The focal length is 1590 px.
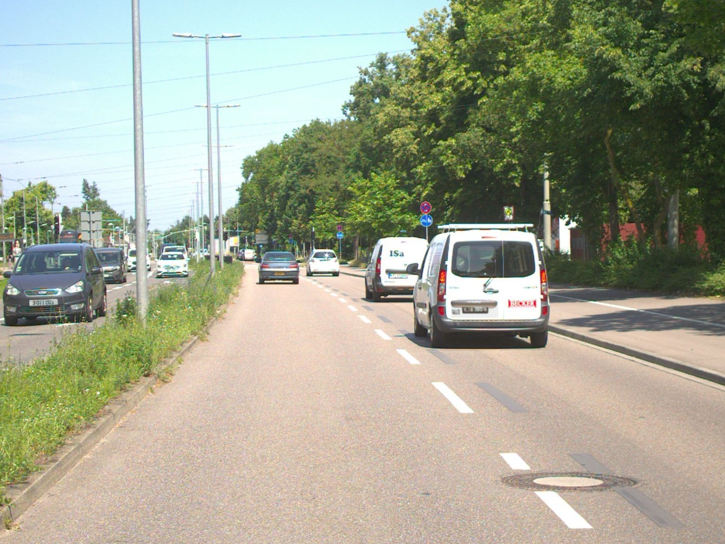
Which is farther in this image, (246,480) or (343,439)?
(343,439)

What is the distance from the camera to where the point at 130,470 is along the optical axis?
1082cm

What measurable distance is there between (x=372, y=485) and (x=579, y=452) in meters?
2.28

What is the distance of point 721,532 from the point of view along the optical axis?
28.0 ft

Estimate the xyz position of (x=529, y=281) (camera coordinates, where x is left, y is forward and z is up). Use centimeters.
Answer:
(-239, 2282, -14)

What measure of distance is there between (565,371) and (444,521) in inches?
431

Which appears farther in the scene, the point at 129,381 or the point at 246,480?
the point at 129,381

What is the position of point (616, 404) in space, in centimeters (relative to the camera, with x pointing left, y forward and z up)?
(-243, 1526, -126)

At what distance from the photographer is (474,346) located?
80.9 feet

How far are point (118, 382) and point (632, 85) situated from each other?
24.2 m

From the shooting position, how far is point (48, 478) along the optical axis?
962 cm

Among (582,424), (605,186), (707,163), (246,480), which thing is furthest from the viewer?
(605,186)

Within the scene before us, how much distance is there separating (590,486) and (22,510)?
3.59 m

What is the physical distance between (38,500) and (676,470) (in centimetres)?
433

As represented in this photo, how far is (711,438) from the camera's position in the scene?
12.6m

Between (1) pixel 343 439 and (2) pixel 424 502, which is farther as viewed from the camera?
(1) pixel 343 439

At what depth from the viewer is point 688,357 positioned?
20513mm

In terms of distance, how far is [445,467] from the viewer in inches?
430

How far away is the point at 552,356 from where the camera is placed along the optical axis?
2219cm

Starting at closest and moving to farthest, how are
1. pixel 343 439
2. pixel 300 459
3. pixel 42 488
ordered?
1. pixel 42 488
2. pixel 300 459
3. pixel 343 439

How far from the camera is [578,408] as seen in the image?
49.1 feet

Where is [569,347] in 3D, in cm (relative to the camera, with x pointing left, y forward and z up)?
(-321, 2464, -115)

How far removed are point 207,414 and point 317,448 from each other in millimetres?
2808
